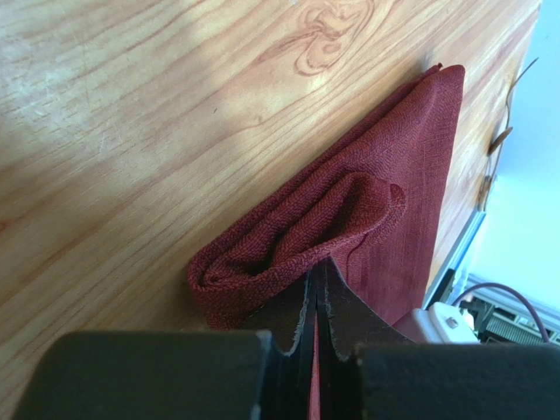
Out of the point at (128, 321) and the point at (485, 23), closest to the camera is the point at (128, 321).
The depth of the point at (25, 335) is 7.7 cm.
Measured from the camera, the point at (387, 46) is 14.9 cm away.
